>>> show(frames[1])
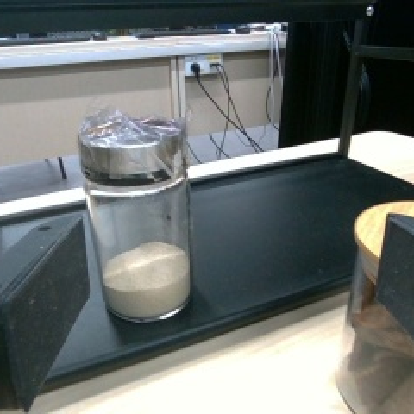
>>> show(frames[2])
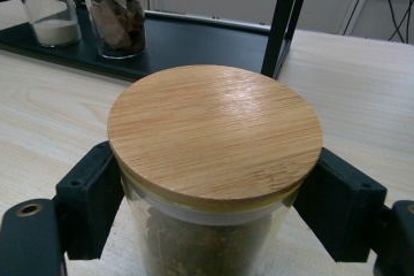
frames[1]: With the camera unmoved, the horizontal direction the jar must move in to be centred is right.
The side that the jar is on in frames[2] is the left.
